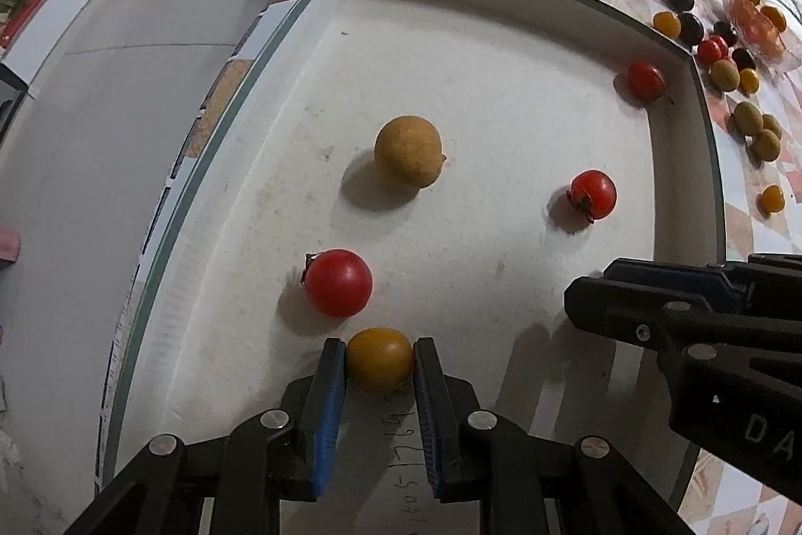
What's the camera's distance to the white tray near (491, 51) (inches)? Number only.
6.6
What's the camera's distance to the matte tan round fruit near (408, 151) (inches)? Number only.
4.9
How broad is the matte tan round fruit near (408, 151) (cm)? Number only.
2.5
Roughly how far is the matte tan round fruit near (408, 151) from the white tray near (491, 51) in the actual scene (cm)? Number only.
9.7
